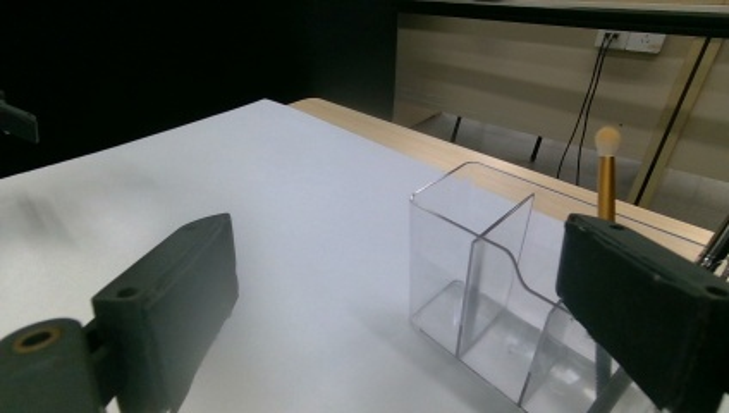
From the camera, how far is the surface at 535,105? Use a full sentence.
The depth of the surface at 535,105 is 140.4 centimeters.
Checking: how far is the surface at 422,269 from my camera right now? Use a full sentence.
The image puts the surface at 422,269 at a depth of 21.9 centimeters.
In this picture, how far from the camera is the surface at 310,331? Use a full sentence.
The distance between the lens and the surface at 310,331 is 25.3 centimeters.
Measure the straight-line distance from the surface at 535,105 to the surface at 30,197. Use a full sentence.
The Euclidean distance from the surface at 535,105 to the surface at 30,197 measures 146.8 centimeters.
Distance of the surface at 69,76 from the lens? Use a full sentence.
The surface at 69,76 has a depth from the camera of 74.3 centimeters.
